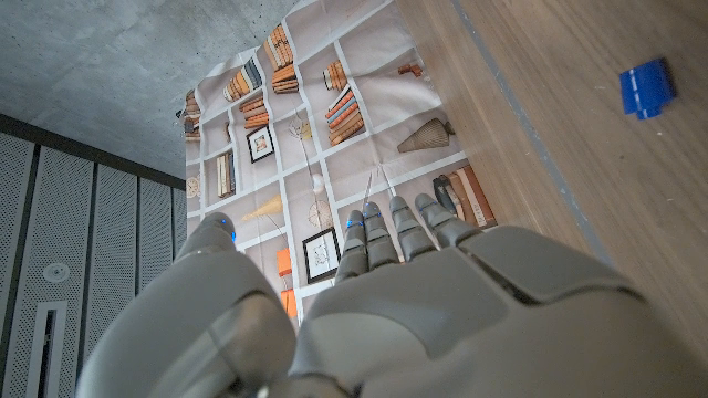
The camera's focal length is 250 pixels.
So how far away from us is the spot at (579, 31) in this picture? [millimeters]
~181mm
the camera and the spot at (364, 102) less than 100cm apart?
Yes
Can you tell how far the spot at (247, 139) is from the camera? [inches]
~33.2in
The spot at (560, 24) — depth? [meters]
~0.196m
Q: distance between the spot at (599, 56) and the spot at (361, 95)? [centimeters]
~58.0cm
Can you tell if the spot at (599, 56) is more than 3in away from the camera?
Yes
